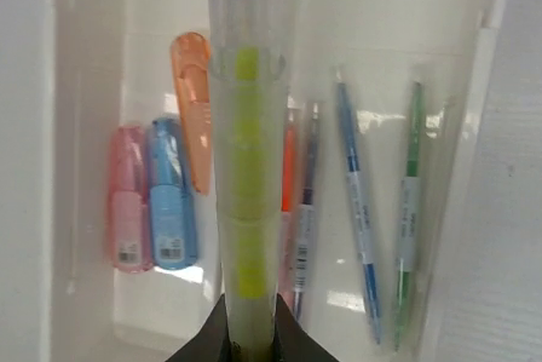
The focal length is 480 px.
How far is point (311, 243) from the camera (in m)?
0.260
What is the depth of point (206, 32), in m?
0.254
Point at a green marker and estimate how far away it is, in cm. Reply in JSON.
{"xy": [411, 185], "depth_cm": 23.5}
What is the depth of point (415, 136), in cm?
23.2
